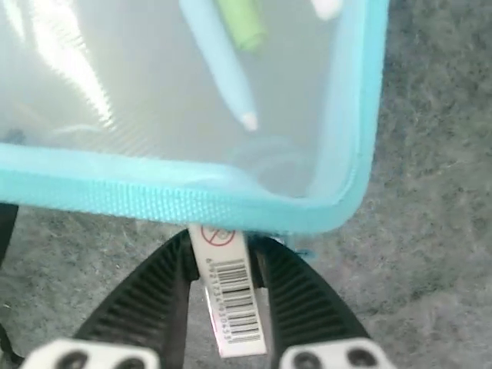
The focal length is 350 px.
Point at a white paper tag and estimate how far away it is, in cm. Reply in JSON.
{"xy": [228, 304], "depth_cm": 12.5}
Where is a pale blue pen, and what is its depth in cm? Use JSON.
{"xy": [222, 76], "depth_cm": 21.8}
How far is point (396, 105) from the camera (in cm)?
19.8
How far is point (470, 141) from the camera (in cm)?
20.6
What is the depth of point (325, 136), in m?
0.194
